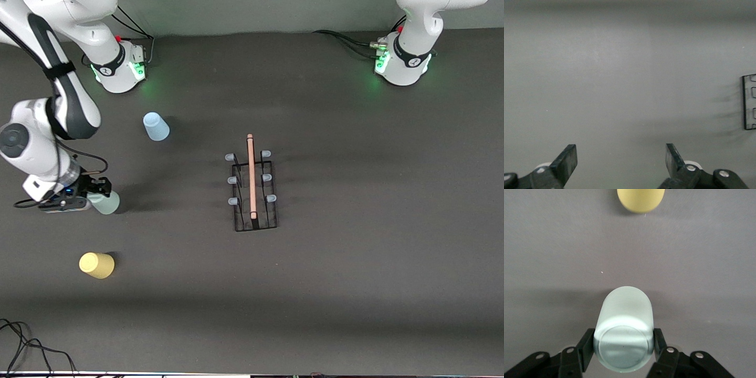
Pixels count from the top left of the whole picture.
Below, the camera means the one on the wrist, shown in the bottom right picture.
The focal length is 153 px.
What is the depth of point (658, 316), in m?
0.28
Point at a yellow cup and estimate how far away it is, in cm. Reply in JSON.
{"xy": [640, 199], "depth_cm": 20.9}
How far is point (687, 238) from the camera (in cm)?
25.9
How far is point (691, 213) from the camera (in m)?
0.25
